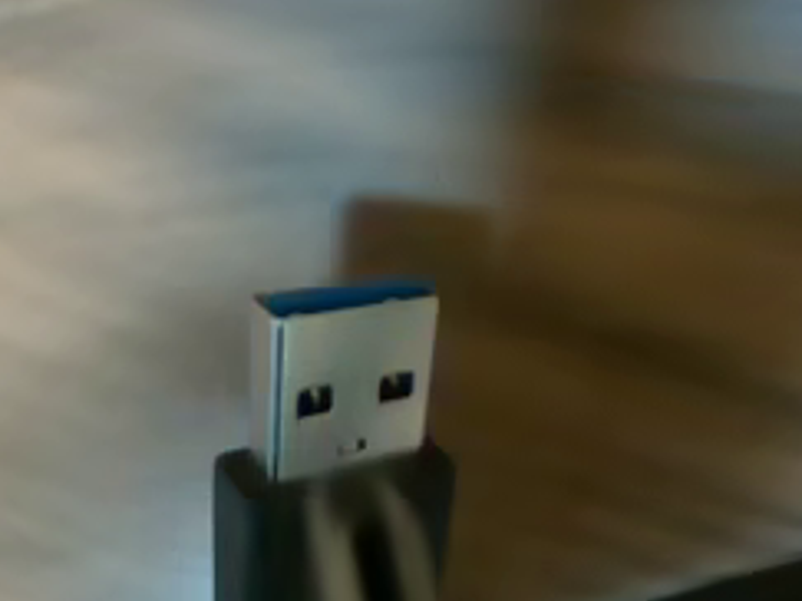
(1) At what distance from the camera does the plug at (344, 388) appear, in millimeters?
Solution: 81 millimeters
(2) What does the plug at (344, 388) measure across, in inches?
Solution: 0.6 inches
